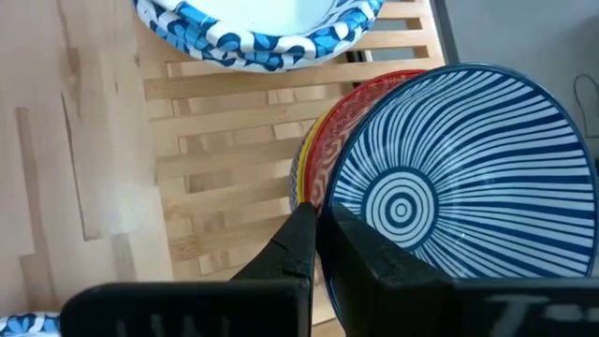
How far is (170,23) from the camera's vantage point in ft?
0.543

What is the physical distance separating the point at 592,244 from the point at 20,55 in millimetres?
494

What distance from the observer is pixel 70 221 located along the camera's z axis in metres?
0.323

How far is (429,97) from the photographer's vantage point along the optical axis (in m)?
0.122

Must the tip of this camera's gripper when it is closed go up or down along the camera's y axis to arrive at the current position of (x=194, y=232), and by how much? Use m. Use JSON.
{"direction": "down", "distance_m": 0.025}

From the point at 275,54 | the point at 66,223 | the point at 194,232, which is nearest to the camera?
the point at 275,54

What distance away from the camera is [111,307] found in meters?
0.034

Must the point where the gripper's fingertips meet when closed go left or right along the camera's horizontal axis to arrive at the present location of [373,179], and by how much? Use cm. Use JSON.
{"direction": "right", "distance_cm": 2.4}

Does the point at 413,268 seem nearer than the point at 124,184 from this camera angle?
Yes

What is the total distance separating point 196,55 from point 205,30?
0.069 feet

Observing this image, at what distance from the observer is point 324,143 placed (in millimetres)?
114

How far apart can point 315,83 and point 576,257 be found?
0.609ft

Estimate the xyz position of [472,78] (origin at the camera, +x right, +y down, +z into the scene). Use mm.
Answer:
(68, -35, 117)

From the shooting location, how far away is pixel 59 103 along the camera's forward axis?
335mm

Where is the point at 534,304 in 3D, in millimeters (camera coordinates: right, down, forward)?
(28, 16, 36)

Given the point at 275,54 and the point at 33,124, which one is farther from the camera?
the point at 33,124

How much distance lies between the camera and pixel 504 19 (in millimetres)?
1761

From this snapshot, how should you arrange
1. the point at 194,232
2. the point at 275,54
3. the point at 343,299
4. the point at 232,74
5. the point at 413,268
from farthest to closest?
the point at 232,74, the point at 194,232, the point at 275,54, the point at 343,299, the point at 413,268

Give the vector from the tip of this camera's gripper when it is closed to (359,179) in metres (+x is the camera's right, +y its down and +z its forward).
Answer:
(0.017, -0.013, 0.023)

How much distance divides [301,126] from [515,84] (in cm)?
14.2

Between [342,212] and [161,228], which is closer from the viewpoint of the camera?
[342,212]

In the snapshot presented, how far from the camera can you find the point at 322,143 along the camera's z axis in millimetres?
116

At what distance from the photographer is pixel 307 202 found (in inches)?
4.10

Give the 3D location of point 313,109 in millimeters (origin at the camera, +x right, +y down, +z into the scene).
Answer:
(13, -45, 236)

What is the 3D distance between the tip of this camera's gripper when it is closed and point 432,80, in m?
0.067

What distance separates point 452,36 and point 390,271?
1.919 meters

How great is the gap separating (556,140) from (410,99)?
62 millimetres
